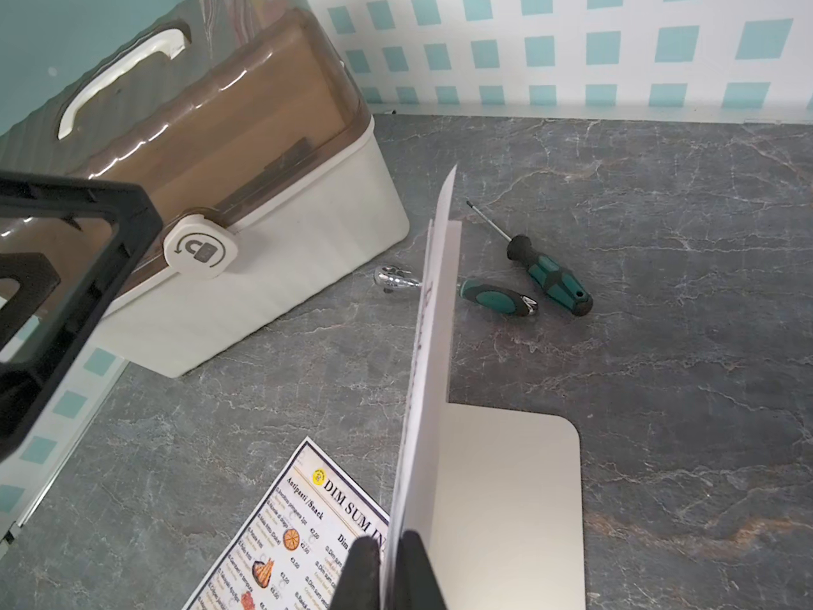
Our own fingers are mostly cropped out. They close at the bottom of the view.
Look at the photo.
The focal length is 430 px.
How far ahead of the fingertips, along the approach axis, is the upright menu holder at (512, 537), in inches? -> 5.5 inches
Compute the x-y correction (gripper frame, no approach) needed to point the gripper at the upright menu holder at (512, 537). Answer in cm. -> 8.5 centimeters right, then 16.4 centimeters down
